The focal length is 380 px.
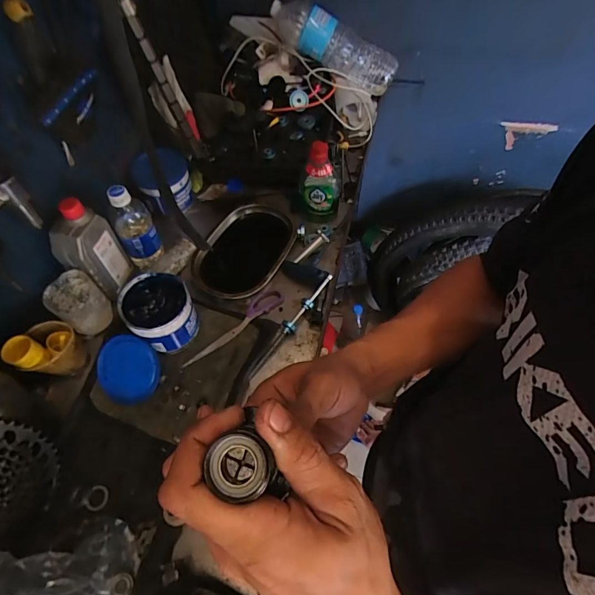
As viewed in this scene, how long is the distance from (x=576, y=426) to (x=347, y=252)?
1068 millimetres

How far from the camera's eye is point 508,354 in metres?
0.265

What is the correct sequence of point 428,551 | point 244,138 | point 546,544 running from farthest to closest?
point 244,138 > point 428,551 > point 546,544

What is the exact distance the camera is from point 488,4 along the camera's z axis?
78.4cm

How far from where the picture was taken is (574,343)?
211 millimetres

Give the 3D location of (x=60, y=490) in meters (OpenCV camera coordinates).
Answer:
(-0.322, 0.263, 0.521)

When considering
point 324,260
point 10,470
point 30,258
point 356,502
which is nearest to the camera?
point 356,502

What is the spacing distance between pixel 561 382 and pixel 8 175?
0.609m

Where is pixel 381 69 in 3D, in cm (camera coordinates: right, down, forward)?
(19.7, -53.5, 90.0)

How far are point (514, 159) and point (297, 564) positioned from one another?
47.44 inches

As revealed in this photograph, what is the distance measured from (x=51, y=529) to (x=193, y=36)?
943 mm

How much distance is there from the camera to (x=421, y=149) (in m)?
1.095

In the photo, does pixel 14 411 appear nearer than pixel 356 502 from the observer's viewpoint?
No

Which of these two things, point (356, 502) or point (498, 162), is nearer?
point (356, 502)

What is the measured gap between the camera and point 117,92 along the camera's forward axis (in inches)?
23.16

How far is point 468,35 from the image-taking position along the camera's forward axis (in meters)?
0.865

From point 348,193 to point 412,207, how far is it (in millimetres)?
570

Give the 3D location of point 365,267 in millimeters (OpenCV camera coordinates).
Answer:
(245, -107, 1384)

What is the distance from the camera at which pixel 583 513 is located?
0.644ft

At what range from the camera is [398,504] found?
46.2cm

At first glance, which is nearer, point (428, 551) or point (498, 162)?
point (428, 551)

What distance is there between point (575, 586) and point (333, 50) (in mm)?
977

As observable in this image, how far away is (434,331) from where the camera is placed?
384mm
